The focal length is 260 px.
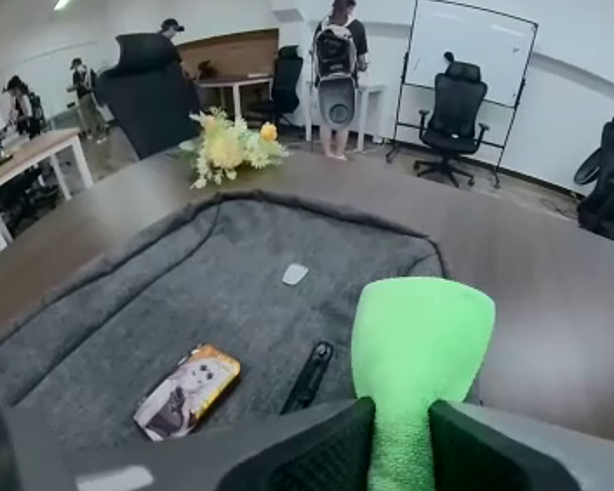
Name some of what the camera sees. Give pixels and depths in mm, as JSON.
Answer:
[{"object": "small picture tag", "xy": [190, 390], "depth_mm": 153}, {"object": "cloth", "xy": [421, 335], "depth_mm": 92}, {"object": "backpack", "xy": [213, 291], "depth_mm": 237}]

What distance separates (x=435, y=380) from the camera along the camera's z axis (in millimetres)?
83

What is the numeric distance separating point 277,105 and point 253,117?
521mm

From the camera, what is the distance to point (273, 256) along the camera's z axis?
267 millimetres

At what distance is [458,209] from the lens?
0.39 meters

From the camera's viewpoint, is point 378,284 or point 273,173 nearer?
point 378,284

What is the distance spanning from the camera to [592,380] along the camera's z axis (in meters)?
0.12

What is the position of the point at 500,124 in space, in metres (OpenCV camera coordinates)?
(1.898, -1.358, 2.140)

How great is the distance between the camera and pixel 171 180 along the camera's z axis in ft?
1.78

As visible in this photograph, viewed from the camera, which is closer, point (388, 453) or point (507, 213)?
point (388, 453)

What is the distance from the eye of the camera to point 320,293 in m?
0.22

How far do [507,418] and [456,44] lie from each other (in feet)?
9.86

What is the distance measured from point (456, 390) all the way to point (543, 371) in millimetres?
166

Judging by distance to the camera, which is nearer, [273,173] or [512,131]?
[273,173]

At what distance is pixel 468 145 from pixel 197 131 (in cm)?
204.3

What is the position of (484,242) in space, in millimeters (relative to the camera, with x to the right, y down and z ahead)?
(242, -8, 308)

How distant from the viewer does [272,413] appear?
13.3 centimetres

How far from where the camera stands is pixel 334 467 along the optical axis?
0.07 meters
